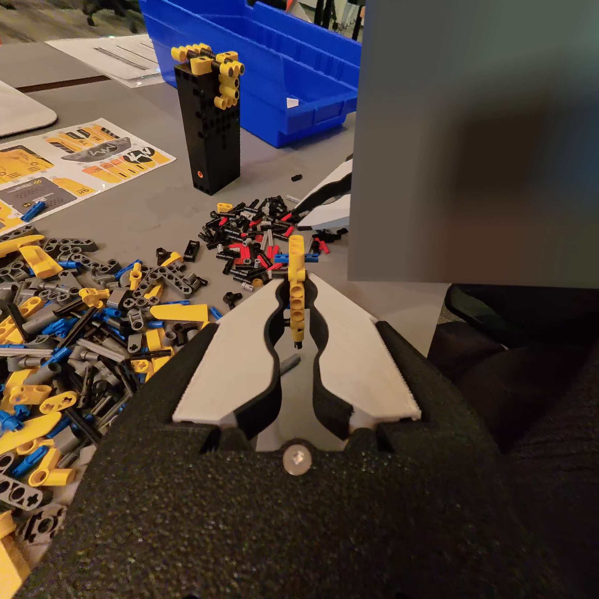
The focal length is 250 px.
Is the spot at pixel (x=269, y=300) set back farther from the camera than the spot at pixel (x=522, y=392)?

no

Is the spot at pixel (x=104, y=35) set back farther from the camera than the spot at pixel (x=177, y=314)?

yes

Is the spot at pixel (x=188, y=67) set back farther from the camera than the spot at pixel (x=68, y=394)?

yes

